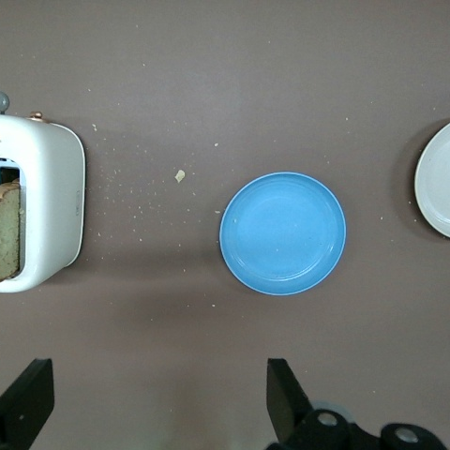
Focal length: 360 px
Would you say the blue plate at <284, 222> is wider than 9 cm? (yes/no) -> yes
